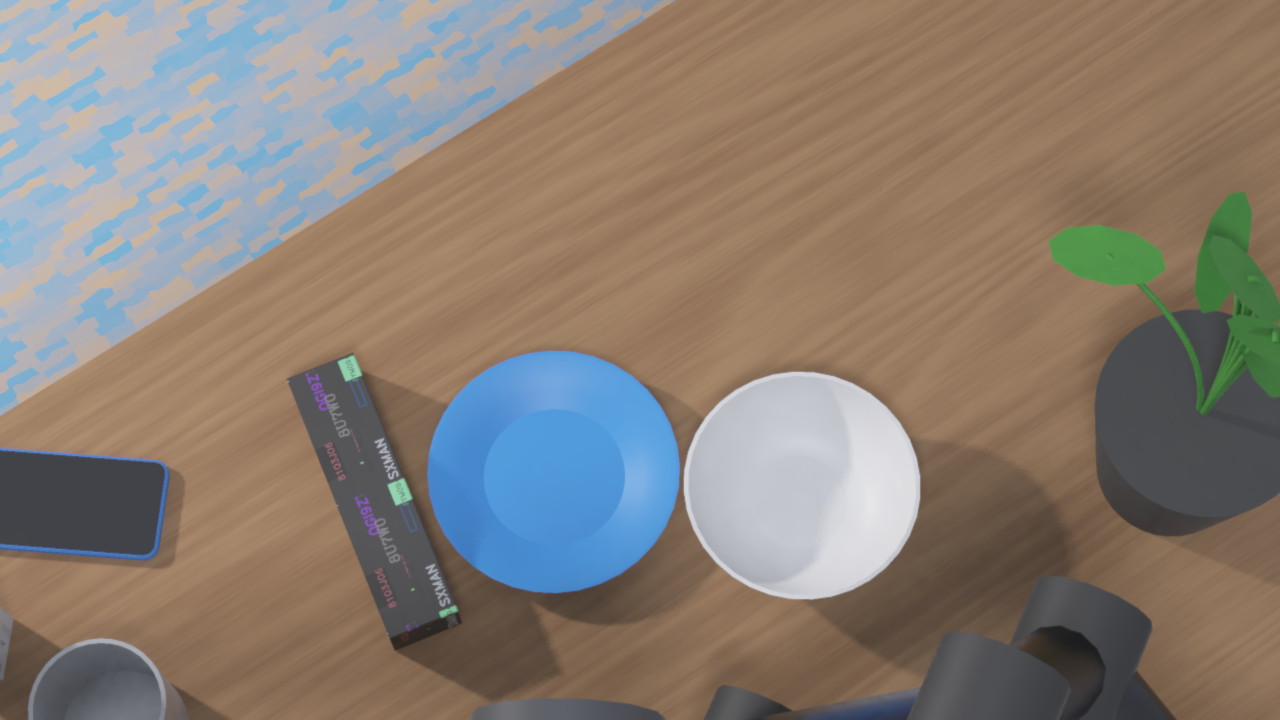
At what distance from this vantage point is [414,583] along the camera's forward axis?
1789mm

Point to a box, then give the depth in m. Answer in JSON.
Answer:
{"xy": [374, 502], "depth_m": 1.808}

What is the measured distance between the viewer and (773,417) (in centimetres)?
184.7

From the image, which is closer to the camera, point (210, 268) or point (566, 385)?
point (566, 385)

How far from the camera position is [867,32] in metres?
1.964

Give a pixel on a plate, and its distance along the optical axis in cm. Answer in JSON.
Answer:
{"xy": [553, 471], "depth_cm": 185.0}

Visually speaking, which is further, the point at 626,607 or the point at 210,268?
the point at 210,268

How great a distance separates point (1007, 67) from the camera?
1.954 meters

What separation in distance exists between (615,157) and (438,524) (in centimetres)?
30.6

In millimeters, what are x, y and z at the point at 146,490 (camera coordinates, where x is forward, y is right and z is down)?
(1843, -347, 92)

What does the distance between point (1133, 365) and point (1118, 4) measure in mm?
356

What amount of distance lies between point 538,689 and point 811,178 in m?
0.428

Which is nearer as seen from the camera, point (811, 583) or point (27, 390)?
point (811, 583)

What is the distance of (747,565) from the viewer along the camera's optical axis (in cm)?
180.9

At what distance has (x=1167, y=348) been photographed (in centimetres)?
174.5

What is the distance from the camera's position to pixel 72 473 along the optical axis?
72.73 inches

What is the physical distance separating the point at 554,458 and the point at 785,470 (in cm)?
16.3

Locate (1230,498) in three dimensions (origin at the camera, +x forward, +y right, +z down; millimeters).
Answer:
(1711, 385, 90)

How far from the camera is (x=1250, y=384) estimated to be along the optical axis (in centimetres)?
173.6
